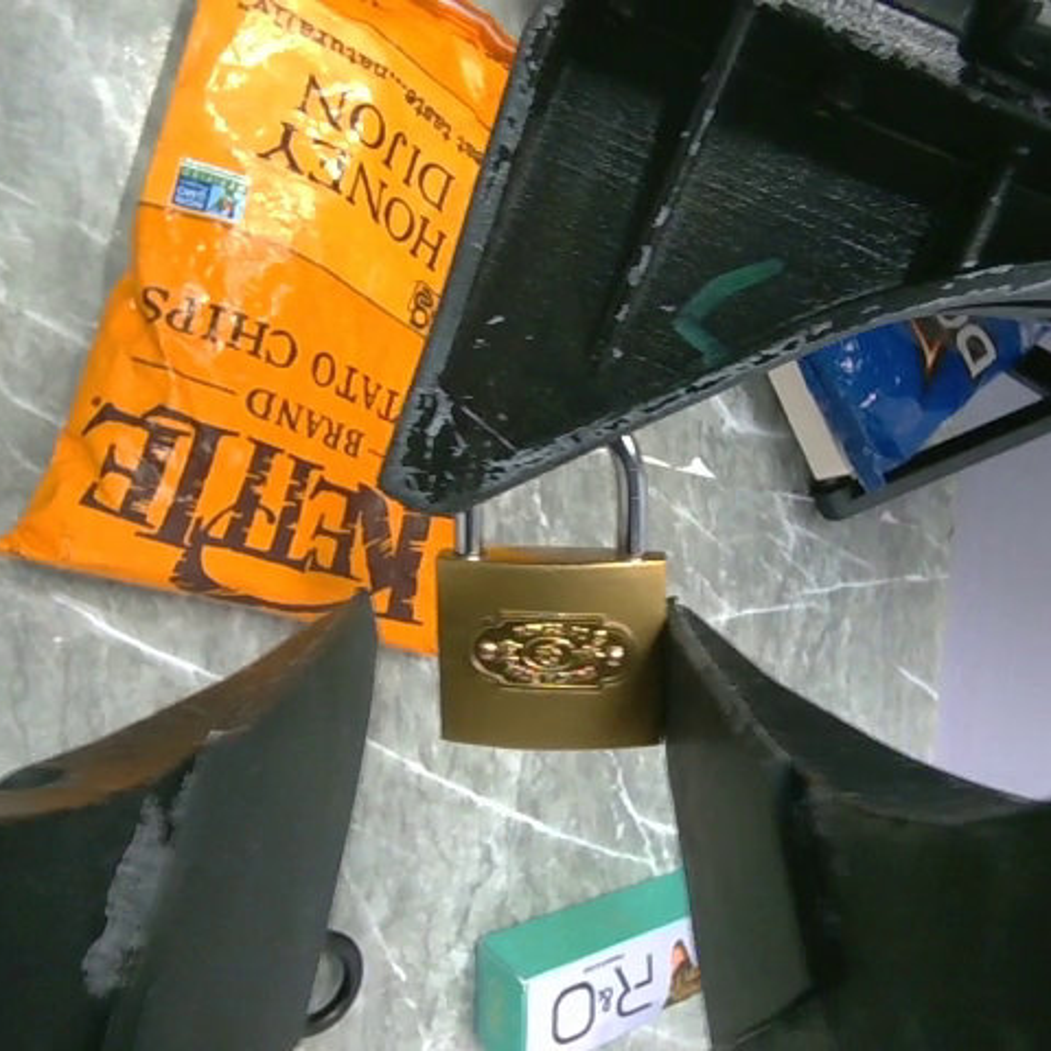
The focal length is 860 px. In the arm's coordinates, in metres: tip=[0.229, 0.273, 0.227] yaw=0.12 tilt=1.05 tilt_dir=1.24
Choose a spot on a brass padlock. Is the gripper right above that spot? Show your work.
Brass padlock: pixel (552, 649)
Spot straight below the gripper: (510, 627)
Error right in the picture ≈ -0.003 m
Error up in the picture ≈ -0.002 m
Picture right, in the arm's axes = (cos(yaw), sin(yaw)) = (cos(0.12), sin(0.12)) = (0.993, 0.120)
Picture up, in the arm's axes = (-sin(yaw), cos(yaw)) = (-0.120, 0.993)
Move = error right × picture right + error up × picture up = -0.003 × (0.993, 0.120) + (-0.002) × (-0.120, 0.993) = (-0.003, -0.002) m
Target = tip + move = (0.229, 0.273) + (-0.003, -0.002) = (0.226, 0.271) m
Length of the move = √((-0.003)² + (-0.002)²) = 0.004 m
Lined up (within 0.02 m)? 0.004 < 0.02, so yes
